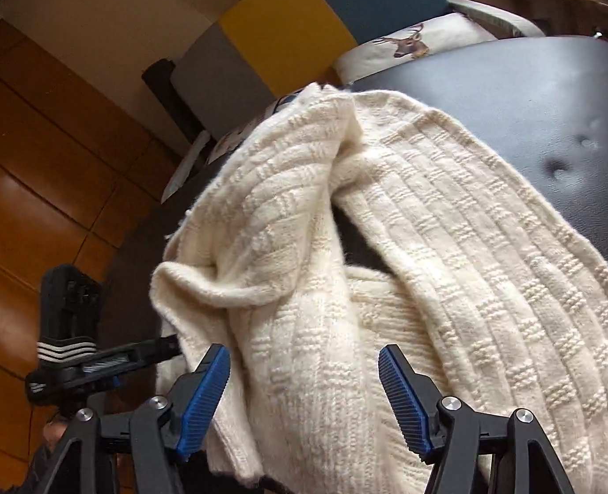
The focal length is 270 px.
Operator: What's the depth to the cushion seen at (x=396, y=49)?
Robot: about 585 mm
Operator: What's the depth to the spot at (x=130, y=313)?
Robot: about 526 mm
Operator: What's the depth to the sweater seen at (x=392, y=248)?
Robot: about 186 mm
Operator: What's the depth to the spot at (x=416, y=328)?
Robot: about 146 mm
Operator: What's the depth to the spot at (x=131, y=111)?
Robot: about 1255 mm
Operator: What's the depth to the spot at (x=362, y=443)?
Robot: about 100 mm
